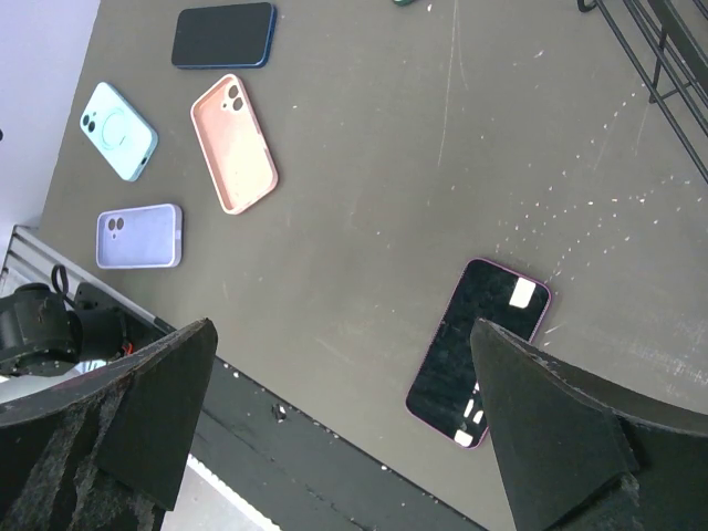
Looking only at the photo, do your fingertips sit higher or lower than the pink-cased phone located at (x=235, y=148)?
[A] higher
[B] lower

B

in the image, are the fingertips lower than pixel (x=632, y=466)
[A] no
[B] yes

A

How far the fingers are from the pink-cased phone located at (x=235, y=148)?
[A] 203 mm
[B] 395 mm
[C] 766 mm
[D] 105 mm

B

